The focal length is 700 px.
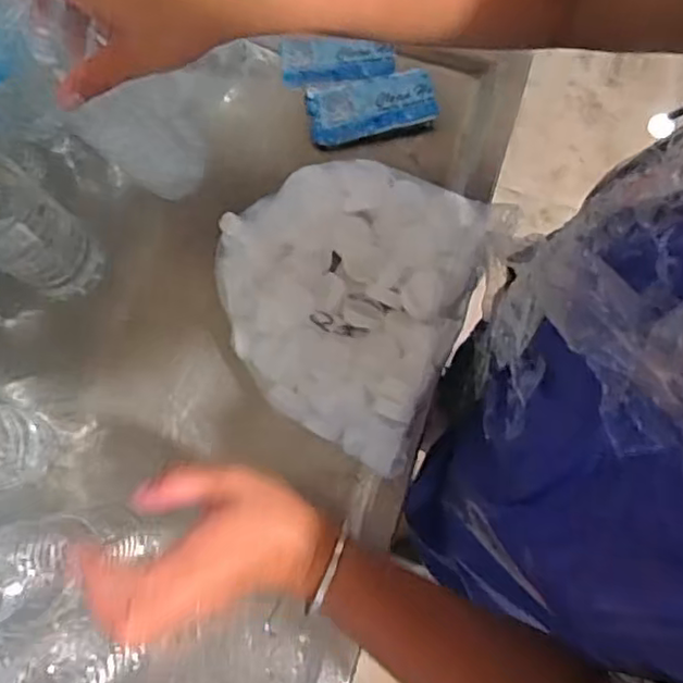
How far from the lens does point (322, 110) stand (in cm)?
59.7

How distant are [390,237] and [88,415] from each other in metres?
0.279

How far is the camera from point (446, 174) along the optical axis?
620mm

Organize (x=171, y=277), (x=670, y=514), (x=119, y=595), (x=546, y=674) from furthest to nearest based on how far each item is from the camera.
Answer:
(x=171, y=277) > (x=546, y=674) > (x=119, y=595) > (x=670, y=514)

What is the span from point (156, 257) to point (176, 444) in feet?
0.521

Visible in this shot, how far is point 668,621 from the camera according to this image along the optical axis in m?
0.261

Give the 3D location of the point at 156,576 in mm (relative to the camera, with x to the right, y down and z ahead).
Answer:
(-88, 112, 332)

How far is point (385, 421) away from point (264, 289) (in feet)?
0.452

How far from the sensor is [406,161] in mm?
614

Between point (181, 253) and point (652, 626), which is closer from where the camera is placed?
point (652, 626)

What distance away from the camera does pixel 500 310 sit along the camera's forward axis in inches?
18.30

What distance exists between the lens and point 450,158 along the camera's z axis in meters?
0.617

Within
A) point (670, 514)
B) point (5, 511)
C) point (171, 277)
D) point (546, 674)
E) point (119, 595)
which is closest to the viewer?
point (670, 514)

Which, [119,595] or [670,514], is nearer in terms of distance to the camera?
[670,514]

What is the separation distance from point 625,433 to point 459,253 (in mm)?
266

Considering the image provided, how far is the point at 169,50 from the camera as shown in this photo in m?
0.421

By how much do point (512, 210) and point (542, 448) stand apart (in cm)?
26.3

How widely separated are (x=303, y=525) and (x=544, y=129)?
1374 millimetres

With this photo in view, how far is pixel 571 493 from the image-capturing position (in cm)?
31.3

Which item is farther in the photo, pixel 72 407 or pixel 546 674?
pixel 72 407

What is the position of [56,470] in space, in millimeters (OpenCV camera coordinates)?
(-223, 101, 545)

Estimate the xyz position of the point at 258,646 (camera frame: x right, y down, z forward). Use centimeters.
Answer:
(-6.2, 22.8, 52.1)

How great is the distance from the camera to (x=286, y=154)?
0.601 m
